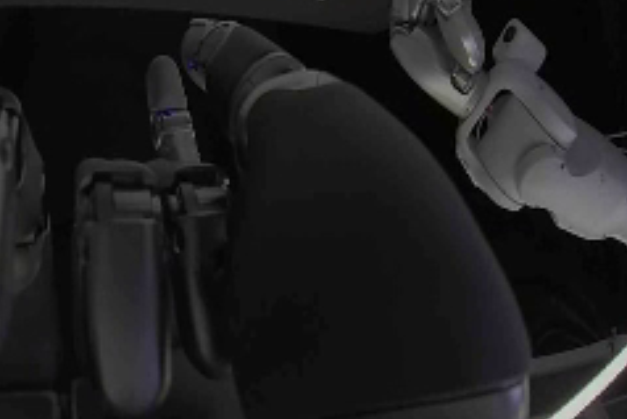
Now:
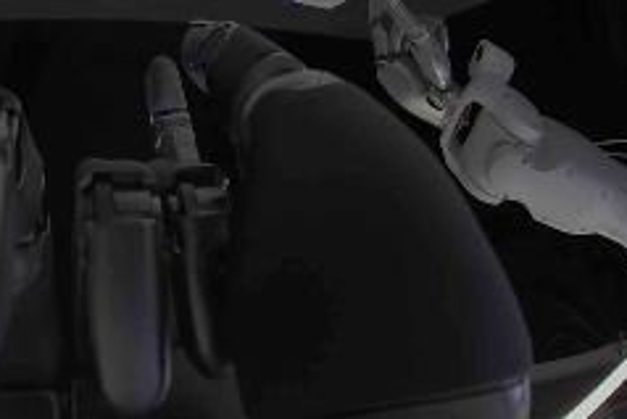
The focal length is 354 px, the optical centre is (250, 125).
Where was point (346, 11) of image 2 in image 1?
[340, 1]
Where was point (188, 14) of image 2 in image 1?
[180, 4]
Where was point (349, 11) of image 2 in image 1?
[343, 1]
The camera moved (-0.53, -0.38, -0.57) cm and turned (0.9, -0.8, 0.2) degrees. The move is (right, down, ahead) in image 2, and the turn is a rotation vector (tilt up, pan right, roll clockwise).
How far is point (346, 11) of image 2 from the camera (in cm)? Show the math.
Same point in image 1: (340, 1)
Lens distortion: too large to triangulate
Depth ≈ 57.4 cm
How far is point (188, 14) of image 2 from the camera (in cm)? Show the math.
Same point in image 1: (180, 4)
Lens distortion: too large to triangulate
Depth ≈ 42.2 cm
